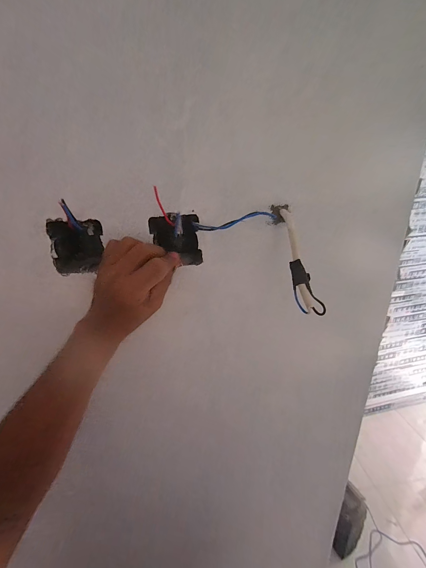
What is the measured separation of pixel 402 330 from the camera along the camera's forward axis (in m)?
1.517

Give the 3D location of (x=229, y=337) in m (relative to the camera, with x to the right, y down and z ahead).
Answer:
(0.025, 0.082, 0.376)

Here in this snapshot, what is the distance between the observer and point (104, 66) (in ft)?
0.844

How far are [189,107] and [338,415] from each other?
1.729ft

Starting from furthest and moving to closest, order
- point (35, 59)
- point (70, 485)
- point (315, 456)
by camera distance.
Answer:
point (70, 485), point (315, 456), point (35, 59)

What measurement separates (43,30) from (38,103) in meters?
0.064

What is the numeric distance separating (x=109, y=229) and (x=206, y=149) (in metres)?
0.152

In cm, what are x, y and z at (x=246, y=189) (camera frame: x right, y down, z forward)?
(4.2, -11.7, 30.6)

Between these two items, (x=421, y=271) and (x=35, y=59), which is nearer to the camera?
(x=35, y=59)

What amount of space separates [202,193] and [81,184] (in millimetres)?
141

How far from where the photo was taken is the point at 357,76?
0.279m

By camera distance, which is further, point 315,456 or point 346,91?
point 315,456

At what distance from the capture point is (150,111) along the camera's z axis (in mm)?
270

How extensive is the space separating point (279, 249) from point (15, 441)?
0.374m

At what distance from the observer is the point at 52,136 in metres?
0.272

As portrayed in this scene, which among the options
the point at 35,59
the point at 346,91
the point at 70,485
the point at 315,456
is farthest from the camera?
the point at 70,485

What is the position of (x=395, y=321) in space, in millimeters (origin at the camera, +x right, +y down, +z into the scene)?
(1073, 219, 1457)

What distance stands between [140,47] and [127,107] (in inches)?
2.19

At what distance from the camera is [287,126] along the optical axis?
289mm

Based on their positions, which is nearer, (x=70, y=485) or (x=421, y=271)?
(x=70, y=485)

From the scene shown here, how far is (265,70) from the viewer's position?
26.6 cm

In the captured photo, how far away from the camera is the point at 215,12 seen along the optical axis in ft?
0.805

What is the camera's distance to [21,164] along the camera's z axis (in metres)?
0.280
